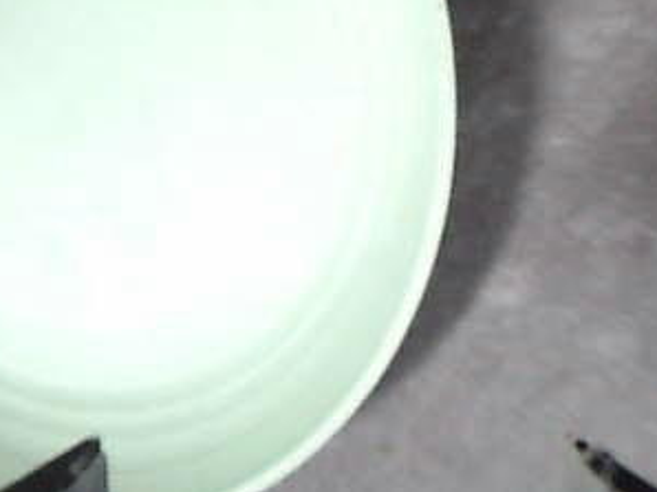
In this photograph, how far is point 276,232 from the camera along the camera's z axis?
0.233m

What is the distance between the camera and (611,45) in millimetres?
204

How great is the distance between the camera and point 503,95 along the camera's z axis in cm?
21.3

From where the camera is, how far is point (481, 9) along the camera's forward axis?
0.211 meters

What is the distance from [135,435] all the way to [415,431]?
7.3 centimetres

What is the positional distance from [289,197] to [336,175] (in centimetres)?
1.2

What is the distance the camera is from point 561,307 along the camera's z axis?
21.7 centimetres

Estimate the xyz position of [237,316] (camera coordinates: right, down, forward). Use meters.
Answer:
(-0.022, 0.017, 0.241)

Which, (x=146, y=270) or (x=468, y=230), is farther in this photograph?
(x=146, y=270)

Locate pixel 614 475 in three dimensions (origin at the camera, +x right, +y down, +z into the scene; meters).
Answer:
(0.034, 0.028, 0.119)

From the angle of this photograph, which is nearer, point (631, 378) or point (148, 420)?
point (631, 378)

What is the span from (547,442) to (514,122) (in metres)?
0.072

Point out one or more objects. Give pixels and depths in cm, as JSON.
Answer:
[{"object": "pale green plate", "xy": [49, 122], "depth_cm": 24.5}]

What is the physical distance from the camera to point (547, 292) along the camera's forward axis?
0.217m

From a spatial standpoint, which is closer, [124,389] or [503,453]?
[503,453]

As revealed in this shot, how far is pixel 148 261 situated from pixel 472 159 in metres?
0.083

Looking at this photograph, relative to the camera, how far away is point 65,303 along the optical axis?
0.832 ft

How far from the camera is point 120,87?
238mm
